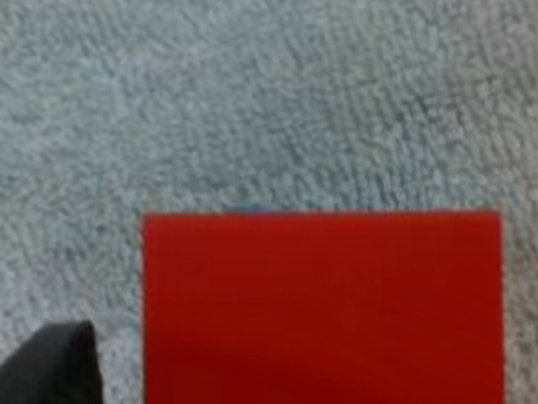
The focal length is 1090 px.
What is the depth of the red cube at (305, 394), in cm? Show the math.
True size: about 3.8 cm
Edges: (146, 395), (505, 393)
Size in pixels = sqrt((505 - 146)^2 + (395 - 393)^2) = 359 px
Distance = focal length * true size / size in pixels = 1090 * 3.8 / 359 = 11.5 cm
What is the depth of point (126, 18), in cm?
20.2
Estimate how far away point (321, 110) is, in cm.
19.8
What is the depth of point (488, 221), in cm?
11.8
